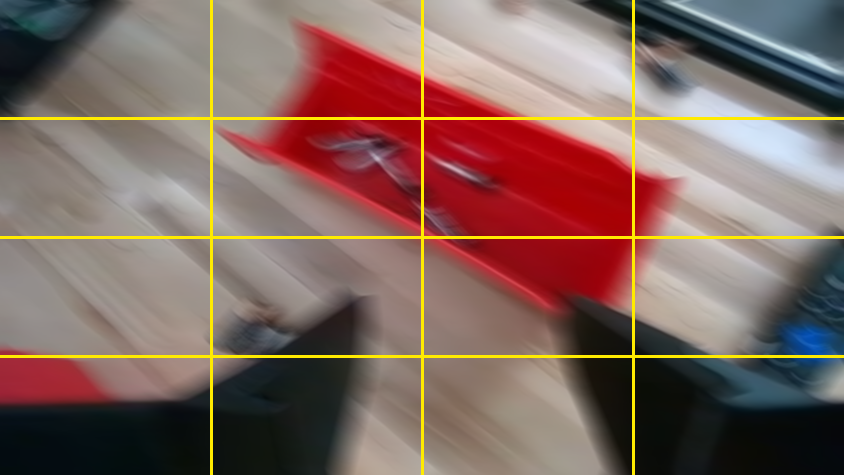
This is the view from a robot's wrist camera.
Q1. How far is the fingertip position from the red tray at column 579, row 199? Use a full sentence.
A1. The gap between the jaw tips and the red tray at column 579, row 199 is about 231 mm.

